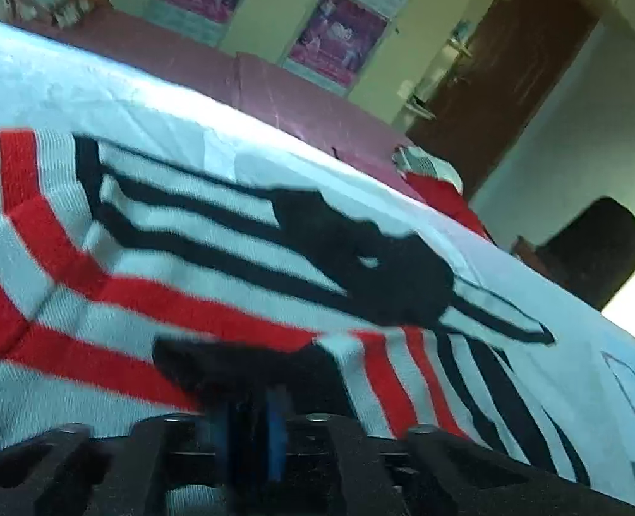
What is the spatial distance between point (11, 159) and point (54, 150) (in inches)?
0.83

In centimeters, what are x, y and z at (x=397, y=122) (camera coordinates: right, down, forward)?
(56.6, -92.3, 315.1)

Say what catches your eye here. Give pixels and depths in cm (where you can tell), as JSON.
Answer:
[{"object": "small white knitted garment", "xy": [44, 251]}, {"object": "patterned bedsheet", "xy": [6, 80], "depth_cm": 21.5}]

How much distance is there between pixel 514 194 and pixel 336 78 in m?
1.82

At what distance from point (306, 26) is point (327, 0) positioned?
192 millimetres

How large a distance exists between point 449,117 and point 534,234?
3.485 feet

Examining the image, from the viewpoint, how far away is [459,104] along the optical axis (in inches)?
130.74

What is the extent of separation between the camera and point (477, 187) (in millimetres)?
3812

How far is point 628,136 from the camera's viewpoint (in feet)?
8.87

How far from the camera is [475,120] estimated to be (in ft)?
11.25

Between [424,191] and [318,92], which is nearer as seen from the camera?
[424,191]

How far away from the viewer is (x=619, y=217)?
251.2cm

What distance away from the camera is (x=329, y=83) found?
2.61 meters

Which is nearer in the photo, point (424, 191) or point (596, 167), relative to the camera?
point (424, 191)

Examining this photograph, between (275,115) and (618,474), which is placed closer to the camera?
(618,474)

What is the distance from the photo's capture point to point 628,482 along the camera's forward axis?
0.25 meters

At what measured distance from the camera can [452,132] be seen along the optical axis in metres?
3.46

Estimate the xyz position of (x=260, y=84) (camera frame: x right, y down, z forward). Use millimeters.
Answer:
(-178, -585, 1526)
